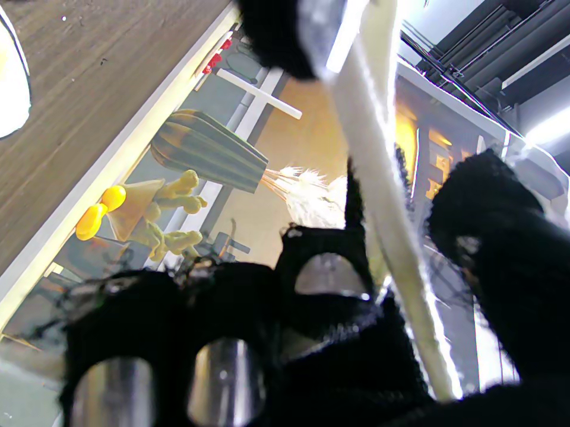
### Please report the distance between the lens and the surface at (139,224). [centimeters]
Around 45 centimetres.

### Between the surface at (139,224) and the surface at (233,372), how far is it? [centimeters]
Close to 43 centimetres.

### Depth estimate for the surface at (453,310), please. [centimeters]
Around 62 centimetres.

